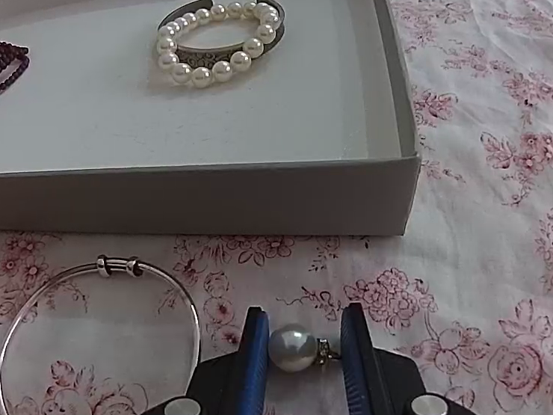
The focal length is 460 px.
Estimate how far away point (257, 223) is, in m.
0.14
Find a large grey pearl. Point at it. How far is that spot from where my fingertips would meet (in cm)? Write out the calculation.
Where the fingertips would meet: pixel (309, 333), depth: about 12.9 cm
Large grey pearl: pixel (291, 346), depth: about 11.5 cm
Ahead = object depth - fingertip depth = 11.5 - 12.9 = -1.4 cm
Right of the fingertips: about -0.5 cm
Down from the fingertips: about 0.0 cm
Straight-line distance = sqrt(ahead^2 + right^2 + down^2) = sqrt((-1.4)^2 + (-0.5)^2 + 0.0^2) = 1.5 cm
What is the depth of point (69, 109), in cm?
19.6
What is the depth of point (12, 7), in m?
0.27
